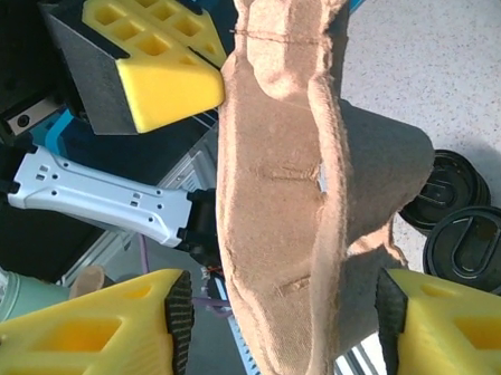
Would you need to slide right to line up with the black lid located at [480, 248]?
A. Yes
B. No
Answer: A
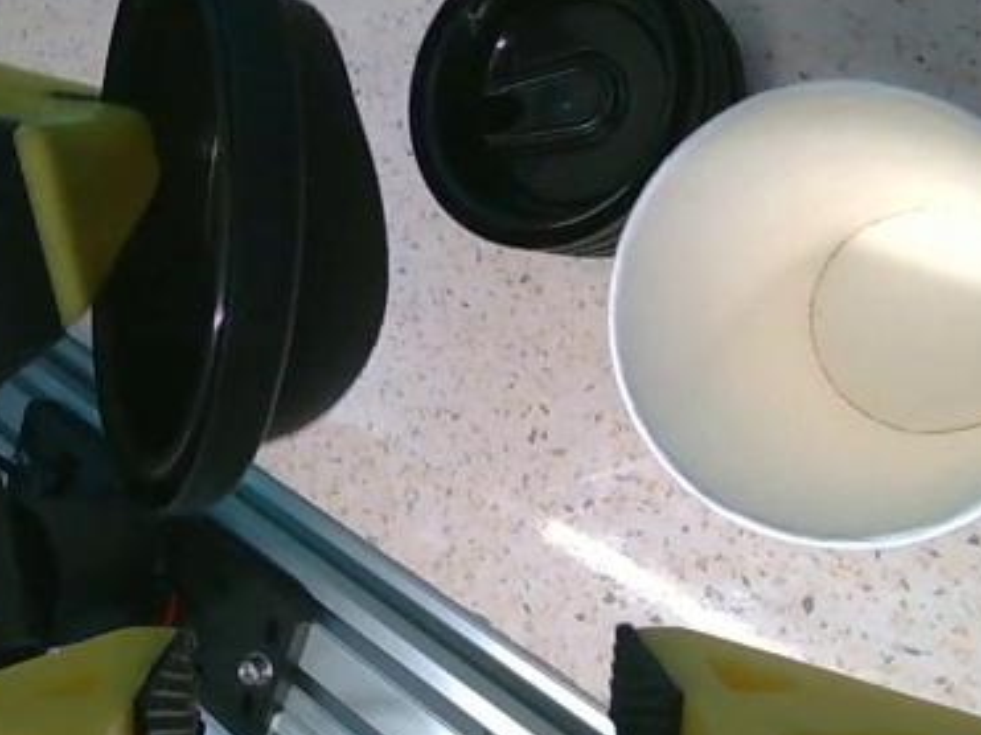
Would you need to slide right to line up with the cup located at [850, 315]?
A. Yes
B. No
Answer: A
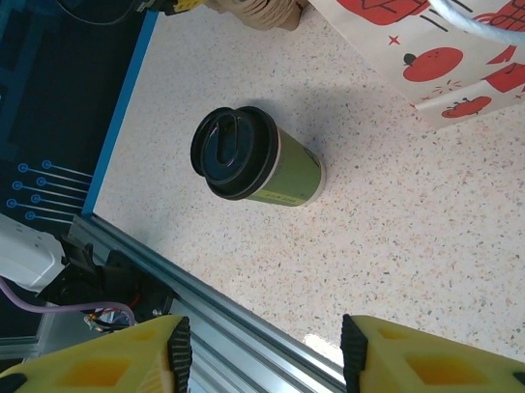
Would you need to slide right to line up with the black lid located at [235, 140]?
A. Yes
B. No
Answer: B
